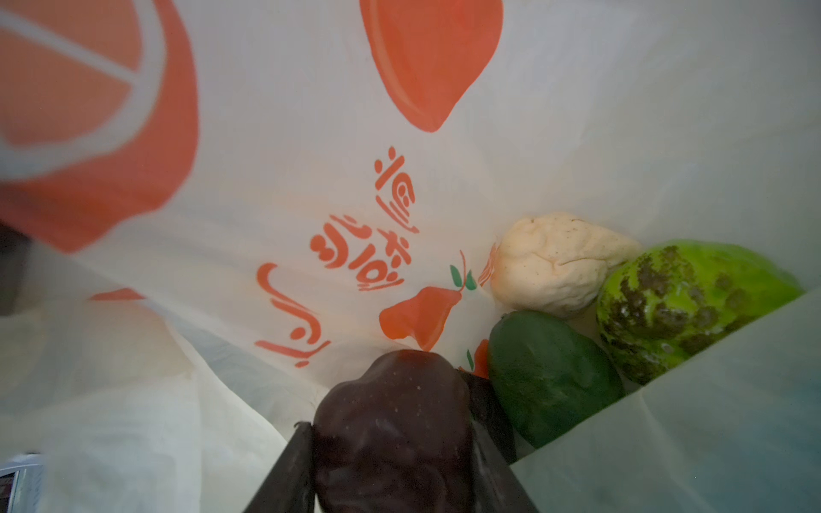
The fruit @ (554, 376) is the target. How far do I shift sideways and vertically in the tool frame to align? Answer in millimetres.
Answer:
78 millimetres right and 25 millimetres down
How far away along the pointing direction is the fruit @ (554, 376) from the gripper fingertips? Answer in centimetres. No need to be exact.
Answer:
roughly 5 centimetres
